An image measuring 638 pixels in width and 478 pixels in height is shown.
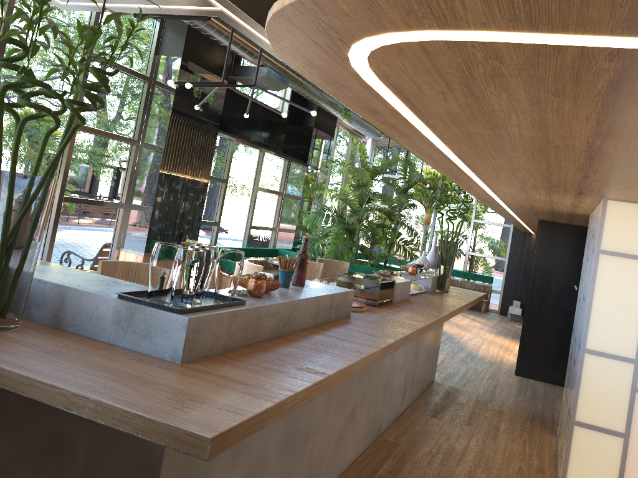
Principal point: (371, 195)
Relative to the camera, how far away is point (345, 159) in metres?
13.6

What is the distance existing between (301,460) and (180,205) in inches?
202

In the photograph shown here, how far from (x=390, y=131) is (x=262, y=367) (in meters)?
1.16

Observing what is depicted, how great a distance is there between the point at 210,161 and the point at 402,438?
16.2ft

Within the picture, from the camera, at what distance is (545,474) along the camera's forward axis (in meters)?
4.07

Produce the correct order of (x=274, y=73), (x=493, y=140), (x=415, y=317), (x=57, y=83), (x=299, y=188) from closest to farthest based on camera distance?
(x=493, y=140), (x=415, y=317), (x=57, y=83), (x=274, y=73), (x=299, y=188)

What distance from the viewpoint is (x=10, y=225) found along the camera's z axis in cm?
178

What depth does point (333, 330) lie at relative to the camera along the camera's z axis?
273 centimetres

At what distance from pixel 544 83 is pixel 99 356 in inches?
60.6

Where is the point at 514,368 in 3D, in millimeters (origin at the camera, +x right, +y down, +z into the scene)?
(1940, 2357, 7513)

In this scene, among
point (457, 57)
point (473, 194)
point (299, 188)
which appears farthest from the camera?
point (299, 188)

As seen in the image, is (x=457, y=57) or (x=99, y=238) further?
(x=99, y=238)

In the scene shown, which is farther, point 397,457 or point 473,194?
point 473,194

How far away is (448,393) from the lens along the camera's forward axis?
18.9 feet

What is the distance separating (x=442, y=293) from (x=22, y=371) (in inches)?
168

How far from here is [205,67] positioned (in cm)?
741

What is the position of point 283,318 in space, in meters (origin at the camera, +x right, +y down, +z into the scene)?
(-0.39, 0.54, 2.44)

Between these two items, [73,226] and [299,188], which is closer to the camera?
[73,226]

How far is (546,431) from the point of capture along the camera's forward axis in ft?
16.6

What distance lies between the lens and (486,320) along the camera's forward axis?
38.7 feet

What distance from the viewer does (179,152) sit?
23.5 feet

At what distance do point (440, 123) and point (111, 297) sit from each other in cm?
134

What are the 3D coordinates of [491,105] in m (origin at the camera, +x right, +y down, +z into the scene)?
(0.37, -0.28, 1.73)
